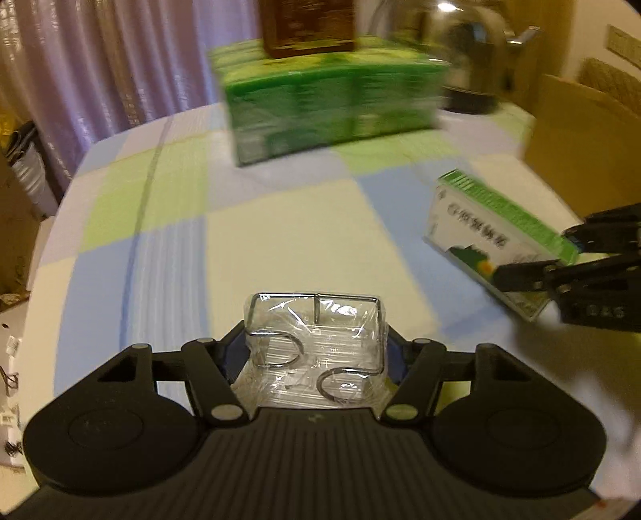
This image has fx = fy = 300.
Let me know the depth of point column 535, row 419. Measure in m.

About 0.047 m.

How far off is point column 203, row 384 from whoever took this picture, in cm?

About 7.1 cm.

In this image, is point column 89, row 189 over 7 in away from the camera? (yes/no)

Yes.

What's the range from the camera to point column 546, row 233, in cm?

About 14.4 cm.

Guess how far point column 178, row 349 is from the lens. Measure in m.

About 0.177 m.

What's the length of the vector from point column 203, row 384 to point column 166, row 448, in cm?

About 2.6 cm.

